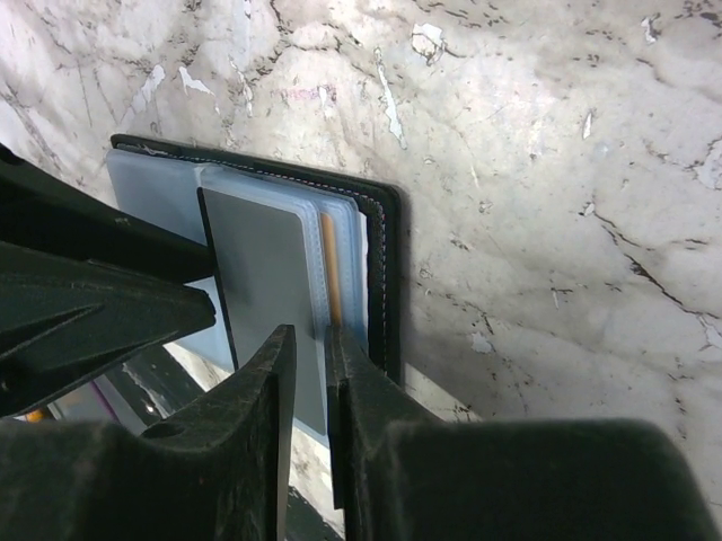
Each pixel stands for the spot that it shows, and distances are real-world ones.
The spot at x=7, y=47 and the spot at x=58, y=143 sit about 6.4 cm from each other.
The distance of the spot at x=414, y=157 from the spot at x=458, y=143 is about 1.2 cm.
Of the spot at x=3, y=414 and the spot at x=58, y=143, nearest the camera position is the spot at x=3, y=414.
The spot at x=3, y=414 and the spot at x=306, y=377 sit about 10.2 cm from each other.
